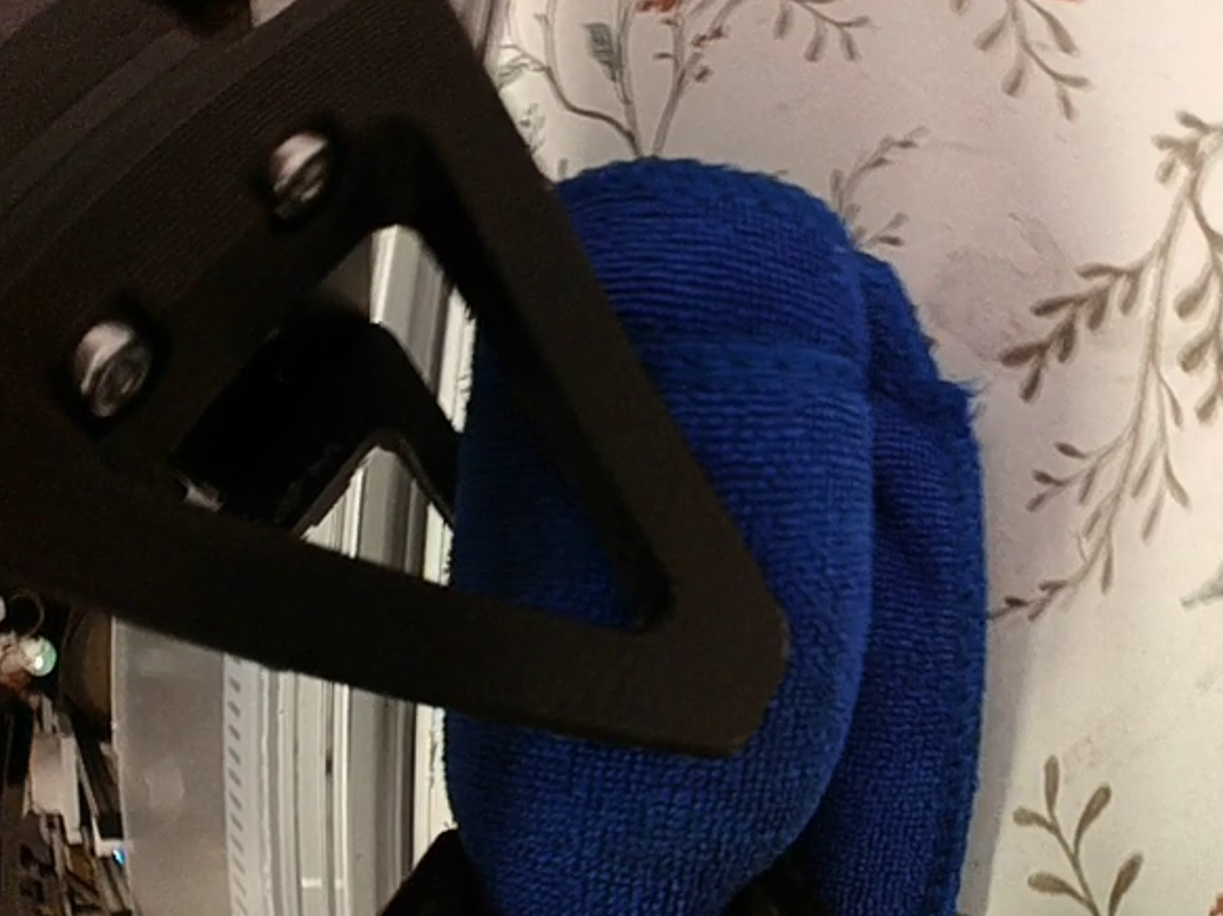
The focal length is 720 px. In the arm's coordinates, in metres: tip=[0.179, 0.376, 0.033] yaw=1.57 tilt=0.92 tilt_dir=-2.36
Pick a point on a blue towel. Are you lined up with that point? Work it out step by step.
Blue towel: pixel (780, 341)
Where the gripper would land if lowered vertically: (603, 859)
Offset right in the picture ≈ 0.036 m
Offset up in the picture ≈ 0.063 m
Picture right, in the arm's axes = (cos(yaw), sin(yaw)) = (cos(1.57), sin(1.57)) = (0.001, 1.000)
Picture up, in the arm's axes = (-sin(yaw), cos(yaw)) = (-1.000, 0.001)
Move = offset right × picture right + offset up × picture up = 0.036 × (0.001, 1.000) + 0.063 × (-1.000, 0.001) = (-0.063, 0.036) m
Target = tip + move = (0.179, 0.376) + (-0.063, 0.036) = (0.116, 0.412) m
Length of the move = √((-0.063)² + 0.036²) = 0.073 m
Lined up (within 0.02 m)? 0.073 ≥ 0.02, so no
